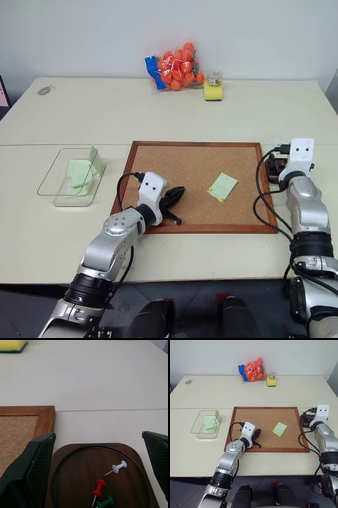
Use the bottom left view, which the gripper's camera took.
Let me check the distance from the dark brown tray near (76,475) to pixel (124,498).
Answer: 5 cm
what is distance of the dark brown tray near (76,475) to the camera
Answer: 13 cm
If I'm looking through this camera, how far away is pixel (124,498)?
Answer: 12 cm
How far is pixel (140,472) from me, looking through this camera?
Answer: 13 cm
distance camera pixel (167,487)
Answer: 7 cm
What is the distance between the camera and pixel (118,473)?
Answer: 13 cm
